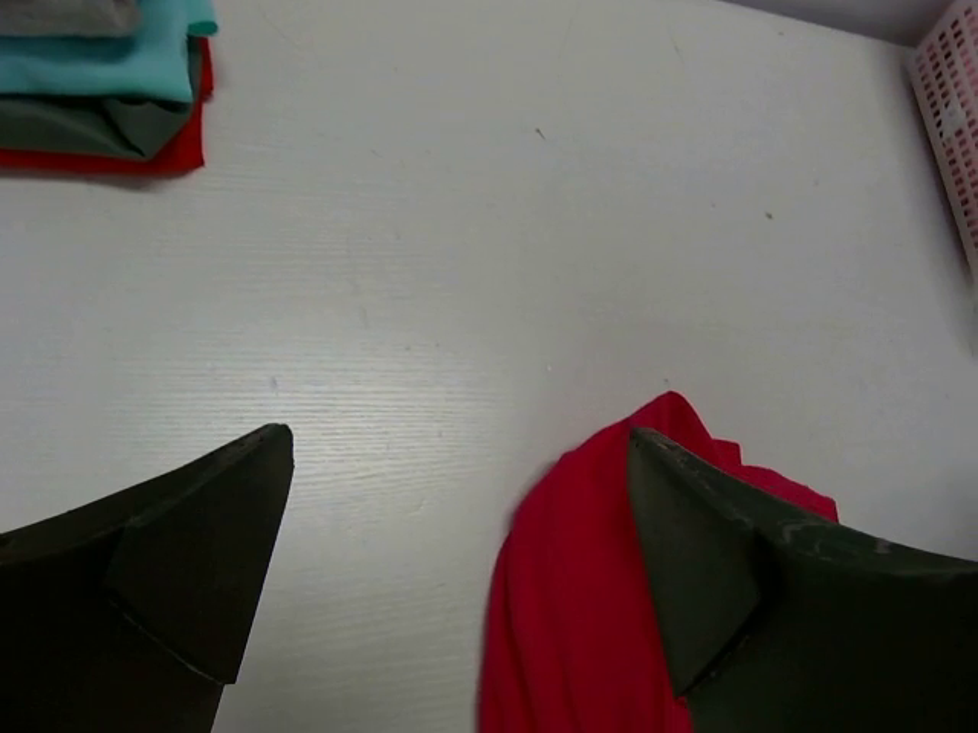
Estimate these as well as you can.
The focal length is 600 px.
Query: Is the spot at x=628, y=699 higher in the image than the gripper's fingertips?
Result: No.
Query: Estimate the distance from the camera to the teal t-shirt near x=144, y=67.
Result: The teal t-shirt sits about 30.9 cm away.
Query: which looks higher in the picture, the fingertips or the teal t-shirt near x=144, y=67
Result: In the picture, the teal t-shirt near x=144, y=67 appears higher than the fingertips.
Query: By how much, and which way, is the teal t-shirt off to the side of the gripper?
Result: Best guess: 17.0 cm left.
